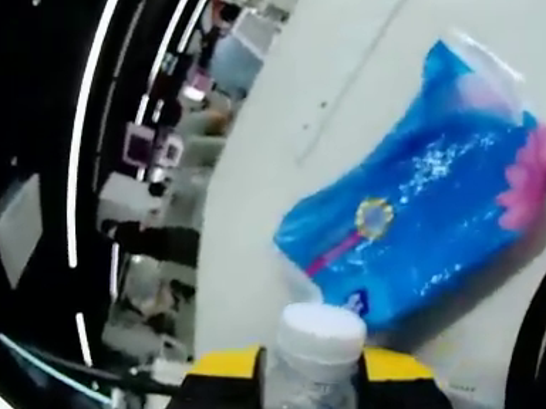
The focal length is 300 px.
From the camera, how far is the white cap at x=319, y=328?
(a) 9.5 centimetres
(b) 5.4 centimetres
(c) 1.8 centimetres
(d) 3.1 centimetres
(a) 9.5 centimetres

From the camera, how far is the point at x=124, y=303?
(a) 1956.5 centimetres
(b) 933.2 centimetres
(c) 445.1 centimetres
(c) 445.1 centimetres

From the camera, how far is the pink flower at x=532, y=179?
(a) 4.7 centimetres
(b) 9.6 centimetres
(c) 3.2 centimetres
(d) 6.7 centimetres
(d) 6.7 centimetres

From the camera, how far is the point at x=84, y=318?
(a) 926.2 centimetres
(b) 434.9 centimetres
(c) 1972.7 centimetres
(b) 434.9 centimetres

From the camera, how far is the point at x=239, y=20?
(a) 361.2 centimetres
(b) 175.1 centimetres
(b) 175.1 centimetres

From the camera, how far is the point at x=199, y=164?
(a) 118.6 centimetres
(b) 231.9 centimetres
(b) 231.9 centimetres

